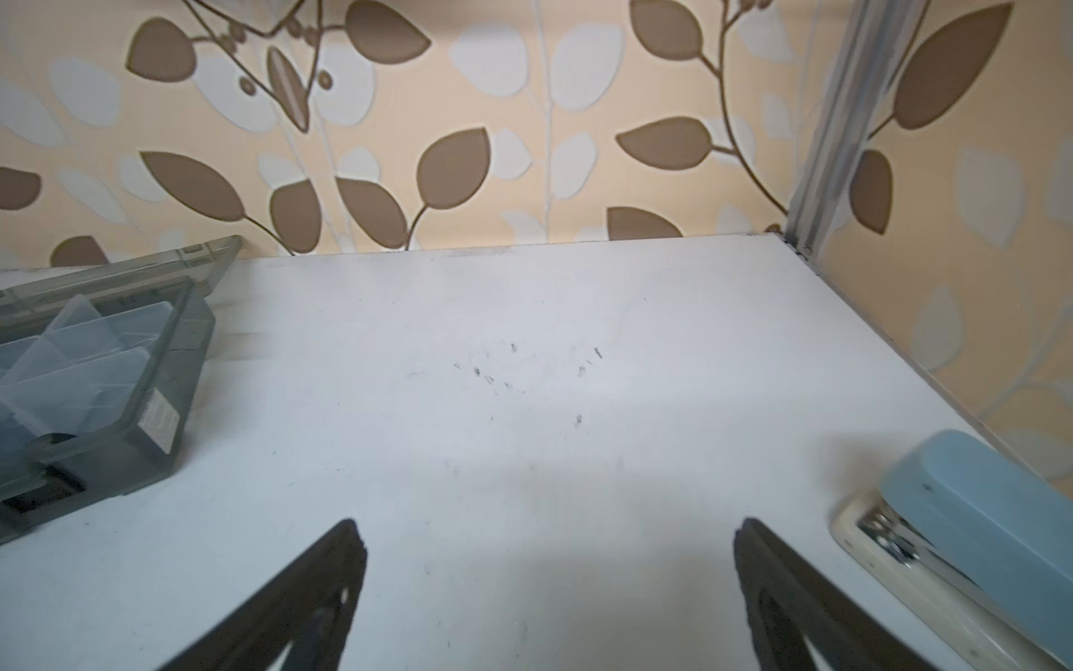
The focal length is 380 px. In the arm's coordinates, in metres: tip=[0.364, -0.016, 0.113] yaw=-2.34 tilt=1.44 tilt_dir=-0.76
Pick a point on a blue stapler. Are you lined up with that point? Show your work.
Blue stapler: pixel (975, 523)
Spot straight below the gripper: below the image
Offset right in the image ≈ 0.152 m
Offset up in the image ≈ 0.026 m
Image right, in the arm's axes = (cos(yaw), sin(yaw)) = (cos(-2.34), sin(-2.34)) = (-0.696, -0.718)
Image up, in the arm's axes = (-sin(yaw), cos(yaw)) = (0.718, -0.696)
Move = offset right × image right + offset up × image up = 0.152 × (-0.696, -0.718) + 0.026 × (0.718, -0.696) = (-0.087, -0.127) m
Target = tip + move = (0.364, -0.016) + (-0.087, -0.127) = (0.277, -0.143) m
Length of the move = √((-0.087)² + (-0.127)²) = 0.154 m
Lined up (within 0.02 m)? 0.154 ≥ 0.02, so no
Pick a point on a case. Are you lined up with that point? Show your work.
Case: pixel (173, 371)
Spot straight below the gripper: below the image
Offset right in the image ≈ -0.275 m
Offset up in the image ≈ 0.157 m
Image right, in the arm's axes = (cos(yaw), sin(yaw)) = (cos(-2.34), sin(-2.34)) = (-0.696, -0.718)
Image up, in the arm's axes = (-sin(yaw), cos(yaw)) = (0.718, -0.696)
Move = offset right × image right + offset up × image up = -0.275 × (-0.696, -0.718) + 0.157 × (0.718, -0.696) = (0.304, 0.088) m
Target = tip + move = (0.364, -0.016) + (0.304, 0.088) = (0.668, 0.072) m
Length of the move = √(0.304² + 0.088²) = 0.316 m
Lined up (within 0.02 m)? 0.316 ≥ 0.02, so no
